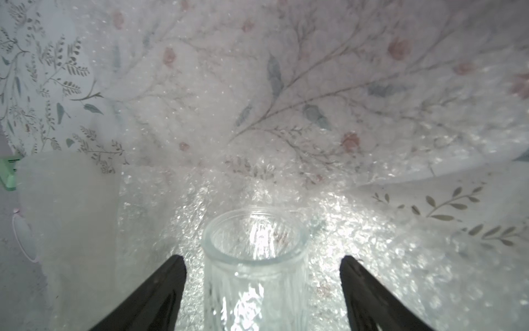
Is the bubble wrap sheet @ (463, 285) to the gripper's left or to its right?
right
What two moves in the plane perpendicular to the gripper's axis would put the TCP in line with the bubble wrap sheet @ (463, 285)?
121 mm to the right, then 24 mm down
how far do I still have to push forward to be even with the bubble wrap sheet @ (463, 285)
~7 mm
